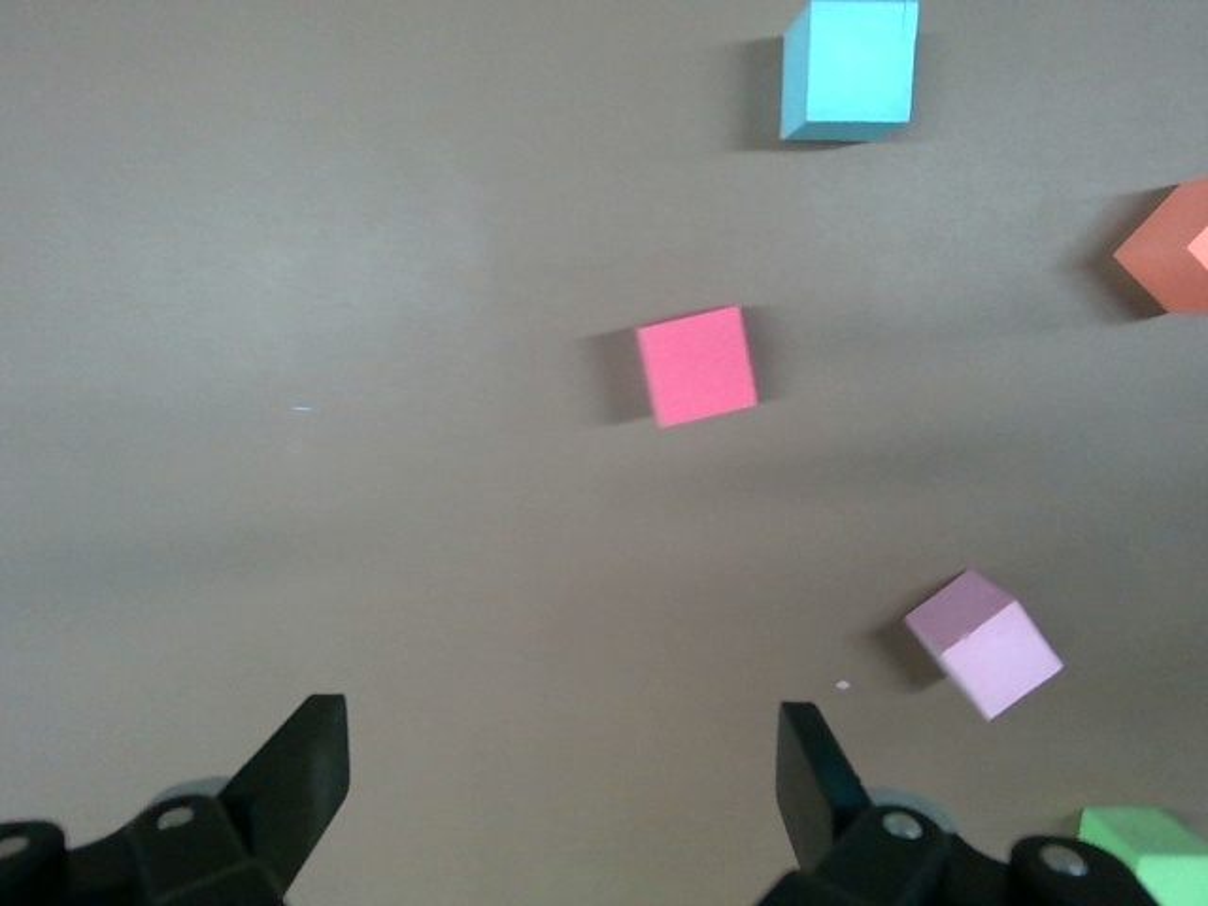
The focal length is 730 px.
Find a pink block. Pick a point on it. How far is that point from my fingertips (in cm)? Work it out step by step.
Where the fingertips would meet: at (563, 737), depth ≈ 16.4 cm
Pink block: at (693, 357), depth ≈ 43.0 cm
Ahead = object depth - fingertip depth = 43.0 - 16.4 = 26.6 cm
Right of the fingertips ≈ 5.9 cm
Down from the fingertips ≈ -12.3 cm
Total distance = sqrt(ahead^2 + right^2 + down^2) = sqrt(26.6^2 + 5.9^2 + (-12.3)^2) = 29.9 cm
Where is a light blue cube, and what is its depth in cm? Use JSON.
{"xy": [850, 48], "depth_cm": 39.6}
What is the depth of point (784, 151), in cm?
46.3
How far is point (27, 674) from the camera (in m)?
0.526
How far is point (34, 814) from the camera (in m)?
0.551
